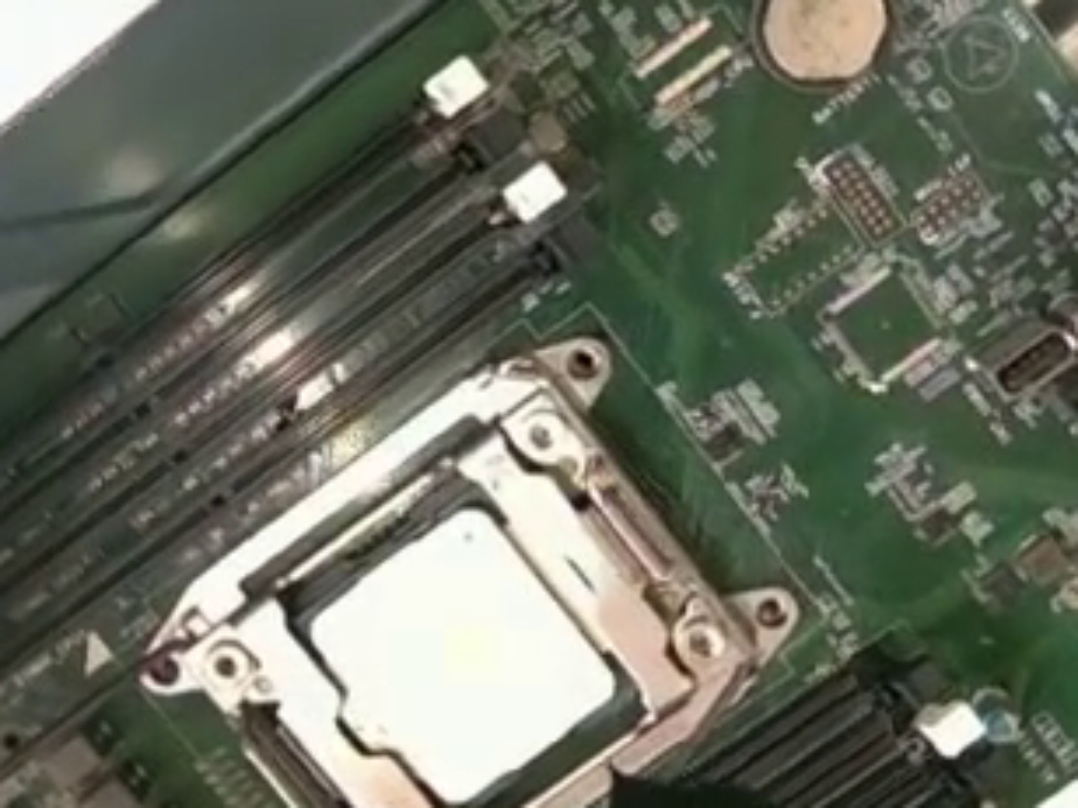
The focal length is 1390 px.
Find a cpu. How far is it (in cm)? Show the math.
Pixel: (463, 648)
Edge pixels: (375, 565), (531, 763)
Size in pixels = √((531 − 375)² + (763 − 565)²) = 252 px
Actual size ≈ 4.5 cm
Distance from the camera = focal length × actual size ÷ size in pixels = 1390 × 4.5 ÷ 252 = 24.8 cm
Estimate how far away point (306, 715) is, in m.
0.245
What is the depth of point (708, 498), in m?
0.247
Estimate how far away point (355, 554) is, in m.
0.244
